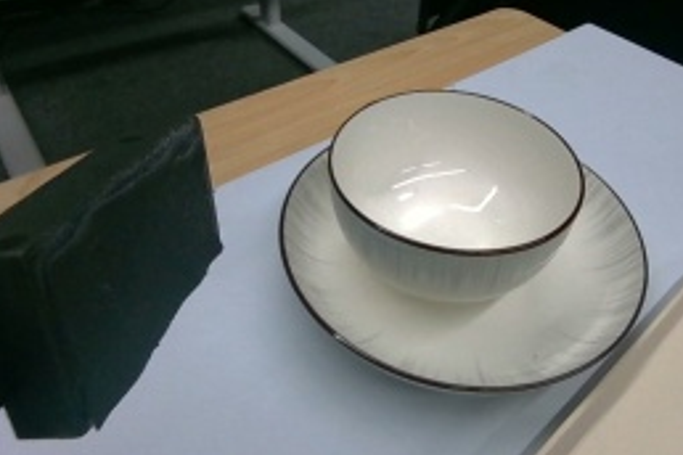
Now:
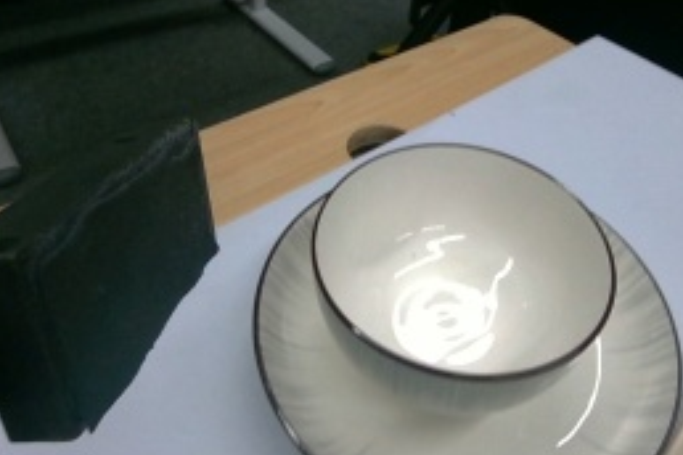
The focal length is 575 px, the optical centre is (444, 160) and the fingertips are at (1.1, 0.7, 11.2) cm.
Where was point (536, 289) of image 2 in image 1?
[520, 211]
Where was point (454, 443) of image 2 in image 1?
[448, 334]
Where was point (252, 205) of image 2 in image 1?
[275, 158]
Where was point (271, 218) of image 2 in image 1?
[292, 165]
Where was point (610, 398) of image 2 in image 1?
[584, 304]
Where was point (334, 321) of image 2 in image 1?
[352, 221]
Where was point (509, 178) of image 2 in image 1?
[496, 116]
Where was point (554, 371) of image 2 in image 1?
[533, 252]
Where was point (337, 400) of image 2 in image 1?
[351, 301]
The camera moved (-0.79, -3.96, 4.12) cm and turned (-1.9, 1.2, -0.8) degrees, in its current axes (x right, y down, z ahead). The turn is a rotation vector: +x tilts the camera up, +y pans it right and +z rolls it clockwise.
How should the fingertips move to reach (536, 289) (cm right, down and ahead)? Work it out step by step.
Same point in image 1: (520, 211)
Lens distortion: small
Corrected for the turn = (520, 211) rotated by (1.9, -1.2, 0.8) degrees = (507, 193)
Parallax in y = 193 - 289 = -96 px
Pixels from centre = 193 - 160 = 33 px
Depth = (focal length * move down - pixels from centre * move ahead) / parallax = (575 * (-3.96) - 33 * 4.12) / (-96) = (-2277 - 135.96) / (-96) = -2412.96 / (-96) = 25.1 cm
Right of the camera = (x - centre x) * depth / focal length = (536 - 444) * 25.1 / 575 = 4.0 cm
Down from the camera = (y - centre y) * depth / focal length = (289 - 160) * 25.1 / 575 = 5.6 cm
Offset = (right, down, depth) - fingertips = (4.0, 5.6, 25.1) - (1.1, 0.7, 11.2) = (2.9, 4.9, 13.9) cm
Between the fingers? no
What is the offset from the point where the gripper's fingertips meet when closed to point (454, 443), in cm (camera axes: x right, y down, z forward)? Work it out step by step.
Same point in image 1: (448, 334)
Lens distortion: small
Corrected for the turn = (448, 334) rotated by (1.9, -1.2, 0.8) degrees = (434, 313)
Parallax in y = 313 - 443 = -130 px
Pixels from centre = 313 - 160 = 153 px
Depth = (focal length * move down - pixels from centre * move ahead) / parallax = (575 * (-3.96) - 153 * 4.12) / (-130) = (-2277 - 630.36) / (-130) = -2907.36 / (-130) = 22.4 cm
Right of the camera = (x - centre x) * depth / focal length = (454 - 444) * 22.4 / 575 = 0.4 cm
Down from the camera = (y - centre y) * depth / focal length = (443 - 160) * 22.4 / 575 = 11.0 cm
Offset = (right, down, depth) - fingertips = (0.4, 11.0, 22.4) - (1.1, 0.7, 11.2) = (-0.7, 10.3, 11.2) cm
Between the fingers? no
